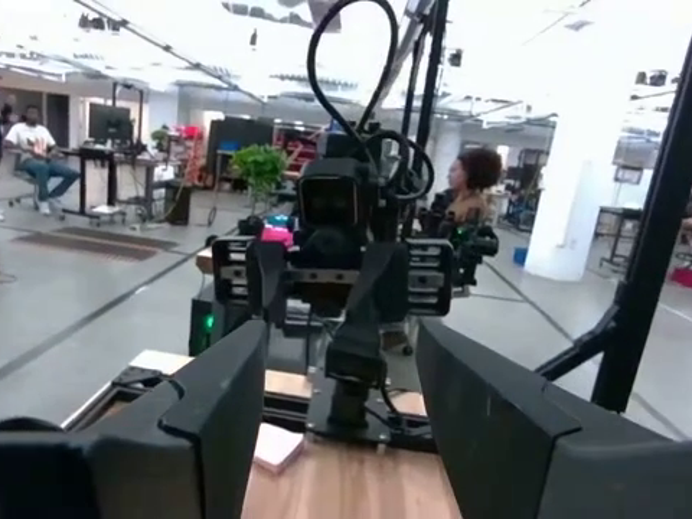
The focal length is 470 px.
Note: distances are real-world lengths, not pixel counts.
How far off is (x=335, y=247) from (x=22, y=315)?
330.6 centimetres

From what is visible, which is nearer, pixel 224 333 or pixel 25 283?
pixel 224 333

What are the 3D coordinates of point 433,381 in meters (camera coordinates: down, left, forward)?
(0.025, -0.018, 0.099)

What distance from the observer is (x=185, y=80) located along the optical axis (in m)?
5.24

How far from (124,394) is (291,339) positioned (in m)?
2.15

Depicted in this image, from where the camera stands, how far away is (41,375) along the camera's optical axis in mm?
2254

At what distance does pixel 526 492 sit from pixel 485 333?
3.81 m

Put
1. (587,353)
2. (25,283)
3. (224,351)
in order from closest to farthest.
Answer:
1. (224,351)
2. (587,353)
3. (25,283)

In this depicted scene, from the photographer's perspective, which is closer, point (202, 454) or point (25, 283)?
point (202, 454)

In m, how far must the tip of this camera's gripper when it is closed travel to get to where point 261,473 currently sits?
0.57

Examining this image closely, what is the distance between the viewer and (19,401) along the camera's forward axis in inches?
79.46

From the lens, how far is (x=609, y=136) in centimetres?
479.0

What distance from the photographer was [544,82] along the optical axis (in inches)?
202.13

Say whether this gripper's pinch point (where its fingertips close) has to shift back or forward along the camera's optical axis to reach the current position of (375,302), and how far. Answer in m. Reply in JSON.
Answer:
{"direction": "forward", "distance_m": 0.242}

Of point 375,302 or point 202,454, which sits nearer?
point 202,454

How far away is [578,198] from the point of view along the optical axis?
16.173ft

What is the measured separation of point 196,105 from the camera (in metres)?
5.38

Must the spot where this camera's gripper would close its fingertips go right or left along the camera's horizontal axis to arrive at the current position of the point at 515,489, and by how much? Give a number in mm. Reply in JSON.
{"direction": "right", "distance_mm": 24}

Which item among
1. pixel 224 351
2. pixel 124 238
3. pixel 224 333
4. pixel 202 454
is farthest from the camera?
pixel 124 238

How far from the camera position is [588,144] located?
188.61 inches

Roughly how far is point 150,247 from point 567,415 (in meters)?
5.33

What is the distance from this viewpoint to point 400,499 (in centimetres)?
60.2

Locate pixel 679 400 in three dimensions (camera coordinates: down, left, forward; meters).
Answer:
(0.892, -2.106, 3.107)

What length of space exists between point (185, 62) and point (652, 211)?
5.48 meters

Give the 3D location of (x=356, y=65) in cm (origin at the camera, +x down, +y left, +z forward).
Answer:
(-212.2, -10.8, 513.5)

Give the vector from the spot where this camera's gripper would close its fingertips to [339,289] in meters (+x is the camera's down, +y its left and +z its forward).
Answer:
(0.004, 0.007, 0.274)
